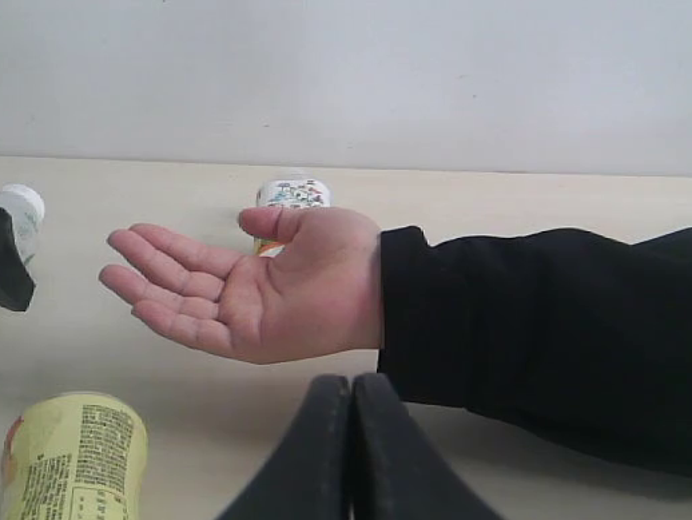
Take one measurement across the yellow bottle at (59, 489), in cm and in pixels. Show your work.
Real size ≈ 5.6 cm
Edges: (3, 489), (139, 491)
Apparent size = √((139 − 3)² + (491 − 489)²) = 136 px
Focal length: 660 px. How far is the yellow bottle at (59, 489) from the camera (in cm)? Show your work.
Depth = focal length × real size ÷ apparent size = 660 × 5.6 ÷ 136 = 27.2 cm
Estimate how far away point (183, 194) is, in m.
0.643
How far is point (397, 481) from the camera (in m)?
0.081
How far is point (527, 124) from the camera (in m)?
0.663
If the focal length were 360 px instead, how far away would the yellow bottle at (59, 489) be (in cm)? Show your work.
Depth = focal length × real size ÷ apparent size = 360 × 5.6 ÷ 136 = 14.8 cm
